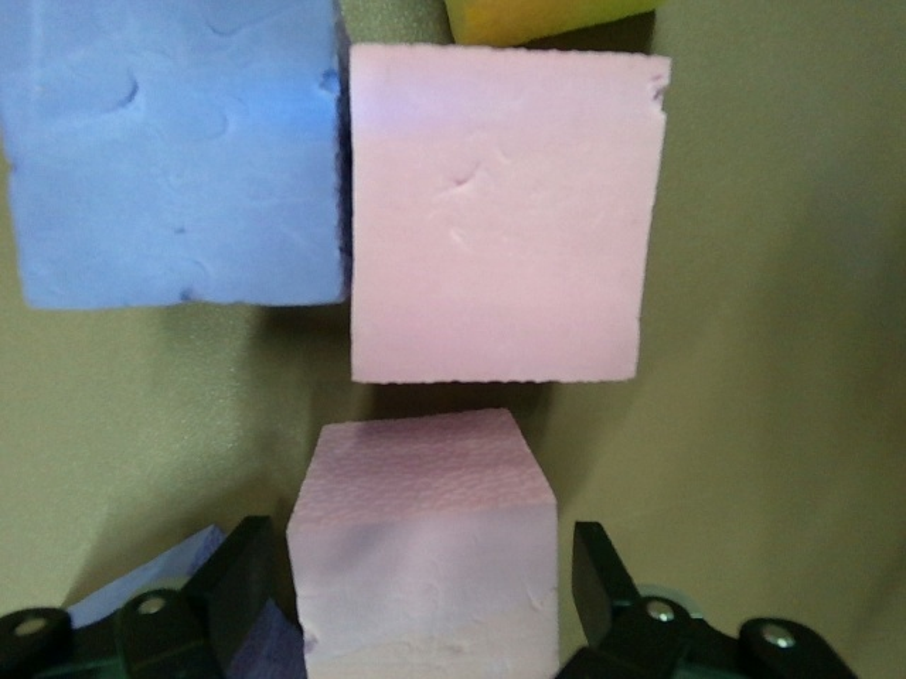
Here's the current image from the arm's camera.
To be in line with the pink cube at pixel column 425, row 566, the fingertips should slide 3 millimeters right.
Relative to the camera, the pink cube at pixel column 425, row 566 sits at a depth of 120 millimeters.
